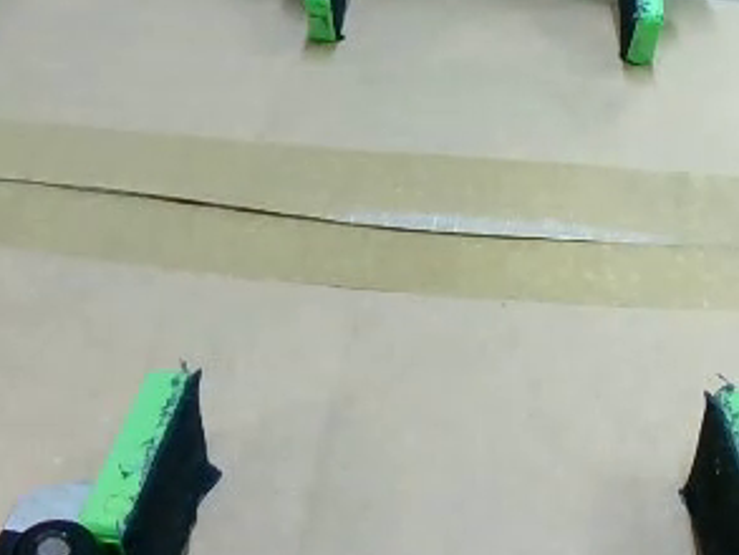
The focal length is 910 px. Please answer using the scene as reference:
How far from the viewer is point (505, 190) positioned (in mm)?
202

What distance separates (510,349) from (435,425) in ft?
0.073

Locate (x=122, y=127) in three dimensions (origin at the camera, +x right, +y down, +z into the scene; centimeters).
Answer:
(-6.1, -3.6, 21.6)

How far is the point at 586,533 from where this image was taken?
133mm

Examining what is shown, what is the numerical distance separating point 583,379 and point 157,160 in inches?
4.28

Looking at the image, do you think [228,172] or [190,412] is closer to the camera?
[190,412]

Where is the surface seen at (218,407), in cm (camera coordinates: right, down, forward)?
(-2.6, 2.2, 15.5)

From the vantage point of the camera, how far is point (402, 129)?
8.36 inches

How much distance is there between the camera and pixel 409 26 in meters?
0.265

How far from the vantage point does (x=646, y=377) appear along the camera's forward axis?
156 millimetres

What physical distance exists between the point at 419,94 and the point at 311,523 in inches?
4.77

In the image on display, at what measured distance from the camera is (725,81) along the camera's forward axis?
22.4cm

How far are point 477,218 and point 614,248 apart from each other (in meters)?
0.029

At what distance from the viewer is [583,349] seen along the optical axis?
16.2 cm

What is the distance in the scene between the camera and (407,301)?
0.171 metres

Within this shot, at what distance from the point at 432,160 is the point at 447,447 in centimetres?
8.1

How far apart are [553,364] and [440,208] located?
5.0cm

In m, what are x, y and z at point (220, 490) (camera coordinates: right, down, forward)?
(-0.024, 0.034, 0.142)

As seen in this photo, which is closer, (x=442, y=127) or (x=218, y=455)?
(x=218, y=455)

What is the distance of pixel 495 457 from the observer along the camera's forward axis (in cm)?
14.5
